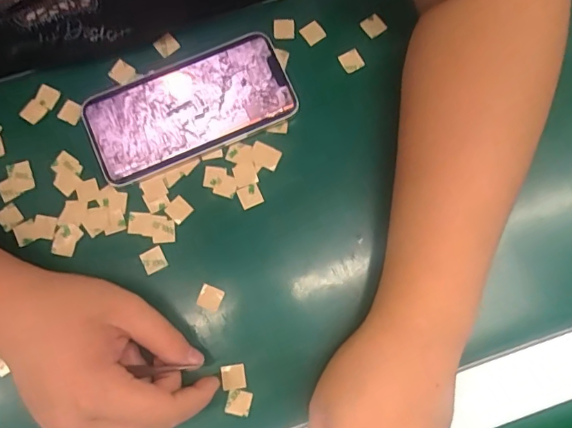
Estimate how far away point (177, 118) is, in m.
0.347
